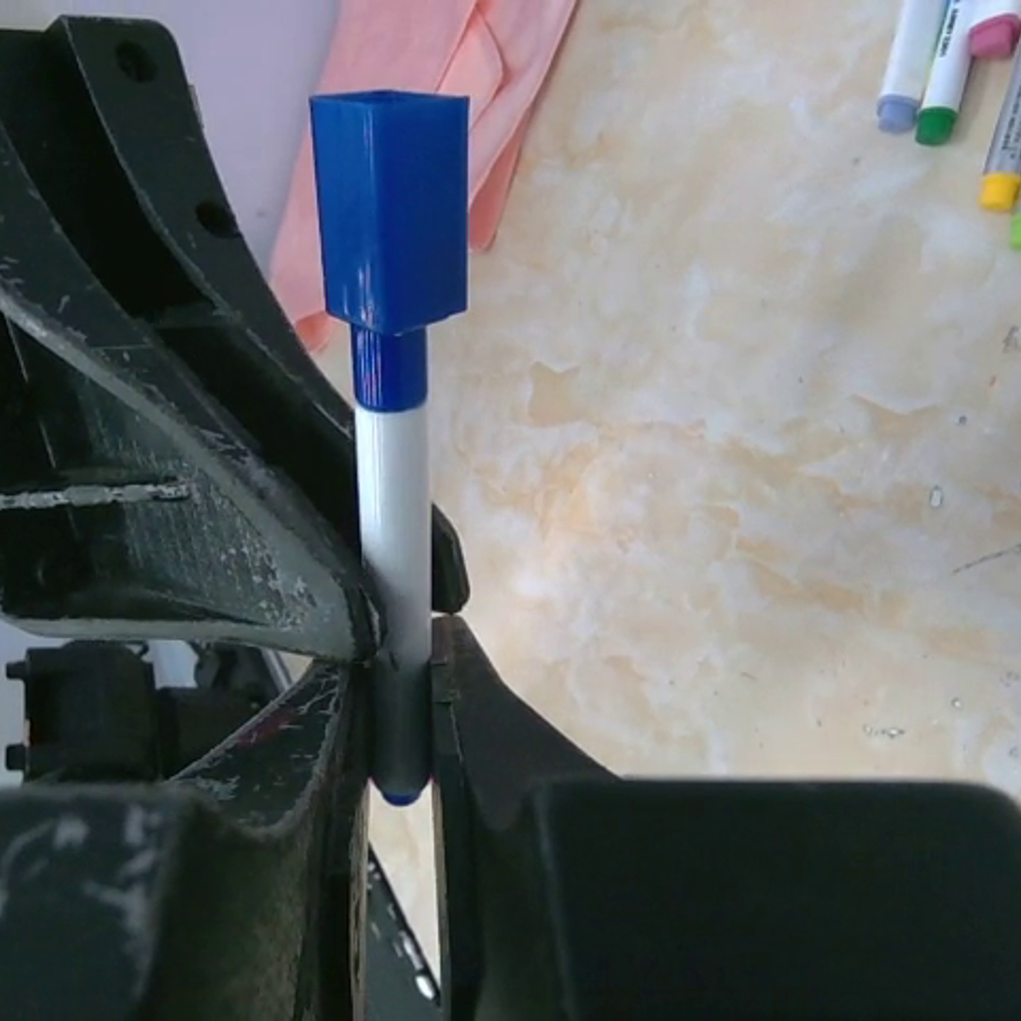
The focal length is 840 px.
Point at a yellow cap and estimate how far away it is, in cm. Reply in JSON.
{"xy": [1000, 190], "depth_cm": 22.7}
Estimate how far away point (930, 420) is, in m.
0.242
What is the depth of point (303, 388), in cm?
12.7
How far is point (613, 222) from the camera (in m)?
0.353
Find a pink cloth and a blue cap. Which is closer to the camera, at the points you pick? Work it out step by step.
Pink cloth: pixel (486, 52), depth ≈ 43.5 cm
Blue cap: pixel (392, 149), depth ≈ 8.2 cm
Depths: 8.2 < 43.5
Closer to the camera: blue cap
